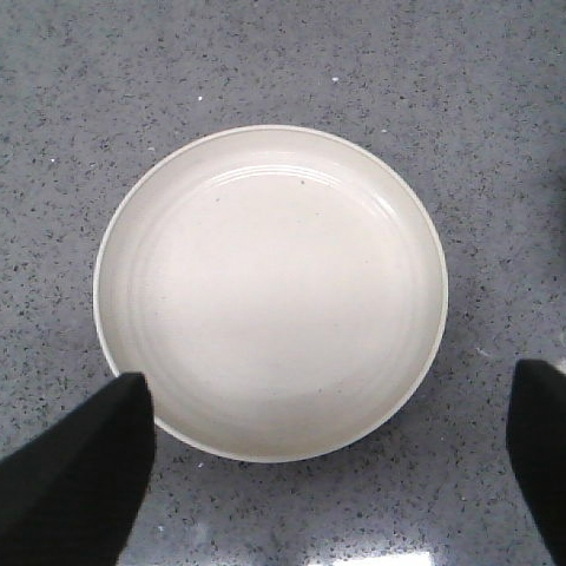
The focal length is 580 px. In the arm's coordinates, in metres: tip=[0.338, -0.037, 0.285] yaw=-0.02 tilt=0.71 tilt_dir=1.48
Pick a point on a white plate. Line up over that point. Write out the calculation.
White plate: pixel (272, 295)
Where the gripper would land: (297, 436)
Error right in the picture ≈ -0.016 m
Error up in the picture ≈ 0.081 m
Picture right, in the arm's axes = (cos(yaw), sin(yaw)) = (cos(-0.02), sin(-0.02)) = (1.000, -0.020)
Picture up, in the arm's axes = (-sin(yaw), cos(yaw)) = (0.020, 1.000)
Move = error right · picture right + error up · picture up = -0.016 · (1.000, -0.020) + 0.081 · (0.020, 1.000) = (-0.014, 0.081) m
Target = tip + move = (0.338, -0.037) + (-0.014, 0.081) = (0.324, 0.044) m
Distance to move = √((-0.014)² + 0.081²) = 0.082 m
Lined up to begin with (within 0.02 m)? 0.082 ≥ 0.02, so no
